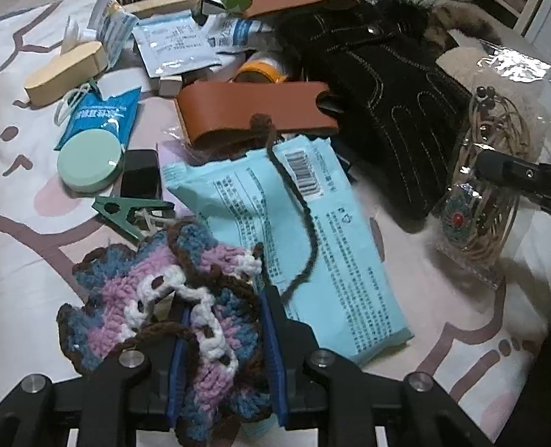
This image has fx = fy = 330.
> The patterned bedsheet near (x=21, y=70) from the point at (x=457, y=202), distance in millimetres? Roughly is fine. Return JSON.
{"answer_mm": 433}
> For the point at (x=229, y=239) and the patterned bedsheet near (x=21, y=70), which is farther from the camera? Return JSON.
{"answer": "patterned bedsheet near (x=21, y=70)"}
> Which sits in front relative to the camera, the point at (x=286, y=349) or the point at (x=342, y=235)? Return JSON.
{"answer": "point at (x=286, y=349)"}
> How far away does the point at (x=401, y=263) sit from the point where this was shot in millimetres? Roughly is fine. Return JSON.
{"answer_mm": 212}
